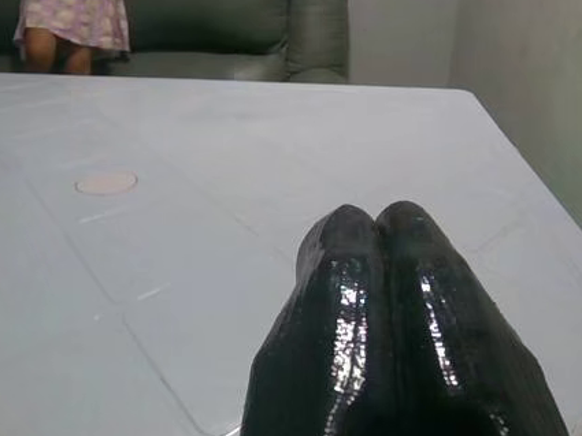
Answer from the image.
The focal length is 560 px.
(1) Straight-line distance, pixel (x=182, y=179) to pixel (x=322, y=183) (centimeters)? A rough figure will do.
Solution: ~12cm
(2) Which is the more faraway one, pixel (x=100, y=319) or pixel (x=182, y=179)?
Solution: pixel (x=182, y=179)
(3) camera to pixel (x=115, y=332) longer than camera to pixel (x=21, y=243)?
Solution: no
